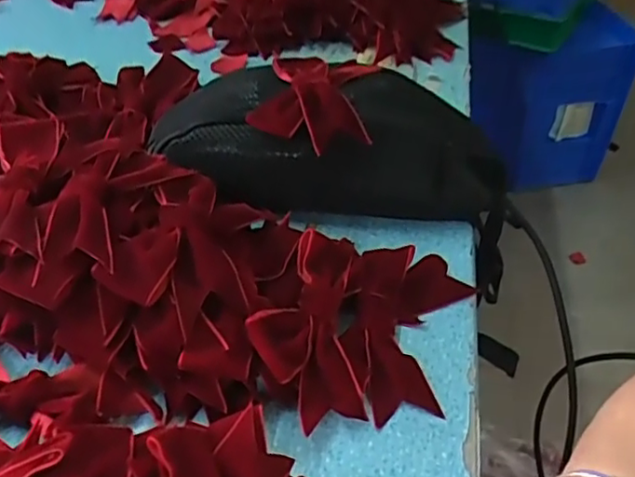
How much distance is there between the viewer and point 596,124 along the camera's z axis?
4.406ft

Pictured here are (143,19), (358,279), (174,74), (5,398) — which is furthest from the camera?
(143,19)

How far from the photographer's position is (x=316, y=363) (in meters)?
0.359

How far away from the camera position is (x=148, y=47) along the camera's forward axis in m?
0.679

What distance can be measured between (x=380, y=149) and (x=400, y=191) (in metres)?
0.037

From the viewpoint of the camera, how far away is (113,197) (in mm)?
382

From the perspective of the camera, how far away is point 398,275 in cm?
41.6

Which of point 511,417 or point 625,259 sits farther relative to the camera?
point 625,259

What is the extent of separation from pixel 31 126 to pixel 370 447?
12.13 inches

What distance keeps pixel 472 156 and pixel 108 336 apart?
0.933ft

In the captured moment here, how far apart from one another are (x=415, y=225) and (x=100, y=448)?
0.900 feet

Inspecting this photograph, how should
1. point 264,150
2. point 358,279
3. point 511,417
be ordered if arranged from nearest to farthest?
point 358,279 < point 264,150 < point 511,417

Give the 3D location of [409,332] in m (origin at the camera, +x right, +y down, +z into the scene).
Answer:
(0.060, 0.061, 0.403)

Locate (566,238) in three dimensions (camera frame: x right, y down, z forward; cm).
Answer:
(54.4, -0.1, 134.3)

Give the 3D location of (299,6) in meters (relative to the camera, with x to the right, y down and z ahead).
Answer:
(-0.020, -0.251, 0.666)

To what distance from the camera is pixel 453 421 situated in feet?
1.186

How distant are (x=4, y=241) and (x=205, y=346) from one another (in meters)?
0.128

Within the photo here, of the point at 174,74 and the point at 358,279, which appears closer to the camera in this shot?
the point at 358,279

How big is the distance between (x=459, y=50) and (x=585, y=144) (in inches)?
34.35

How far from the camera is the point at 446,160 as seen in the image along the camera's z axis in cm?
45.2

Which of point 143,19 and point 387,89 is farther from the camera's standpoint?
point 143,19

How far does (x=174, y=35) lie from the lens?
67.7 cm

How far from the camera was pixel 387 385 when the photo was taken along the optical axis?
1.213 ft
